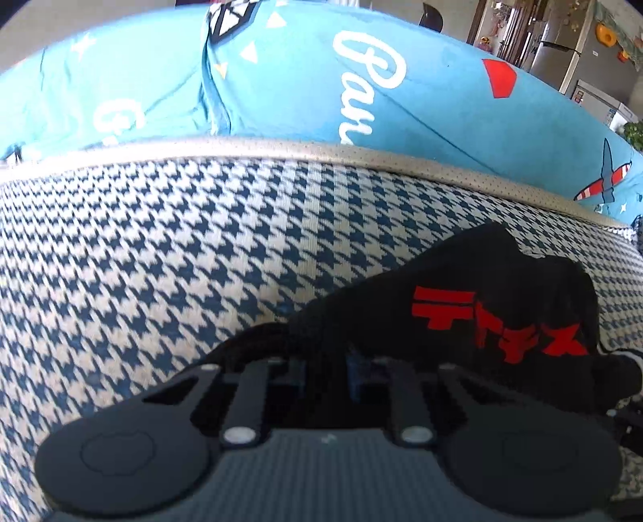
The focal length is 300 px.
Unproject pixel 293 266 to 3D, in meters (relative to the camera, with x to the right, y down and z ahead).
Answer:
(-0.025, -0.008, 0.213)

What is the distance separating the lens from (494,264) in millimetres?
208

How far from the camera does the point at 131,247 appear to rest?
200mm

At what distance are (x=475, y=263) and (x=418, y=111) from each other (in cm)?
20.0

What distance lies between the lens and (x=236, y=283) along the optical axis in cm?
19.8

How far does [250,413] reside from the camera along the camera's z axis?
0.066 m

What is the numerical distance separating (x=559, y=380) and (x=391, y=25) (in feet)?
1.206

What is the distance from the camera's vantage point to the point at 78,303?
165 mm

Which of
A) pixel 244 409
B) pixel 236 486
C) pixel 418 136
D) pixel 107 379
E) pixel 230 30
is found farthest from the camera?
pixel 418 136

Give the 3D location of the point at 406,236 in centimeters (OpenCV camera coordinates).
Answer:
(6.7, -3.5, 24.7)

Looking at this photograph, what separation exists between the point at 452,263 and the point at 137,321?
0.739 ft

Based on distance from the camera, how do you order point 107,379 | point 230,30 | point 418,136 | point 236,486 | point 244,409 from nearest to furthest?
point 236,486
point 244,409
point 107,379
point 230,30
point 418,136

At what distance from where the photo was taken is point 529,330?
18.6 centimetres

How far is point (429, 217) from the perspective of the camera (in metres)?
0.268

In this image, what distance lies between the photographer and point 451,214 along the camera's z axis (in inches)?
10.92

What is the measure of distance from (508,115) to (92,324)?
48.7 cm

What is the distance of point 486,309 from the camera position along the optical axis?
0.637 feet

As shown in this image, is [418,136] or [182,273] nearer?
[182,273]

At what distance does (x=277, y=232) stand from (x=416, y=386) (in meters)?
0.175

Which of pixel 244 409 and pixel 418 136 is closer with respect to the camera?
pixel 244 409

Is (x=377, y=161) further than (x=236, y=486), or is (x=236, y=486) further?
(x=377, y=161)

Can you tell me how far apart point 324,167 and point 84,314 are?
25.7 cm

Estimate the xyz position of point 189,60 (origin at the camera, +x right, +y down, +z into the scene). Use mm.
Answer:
(-150, -234, 233)
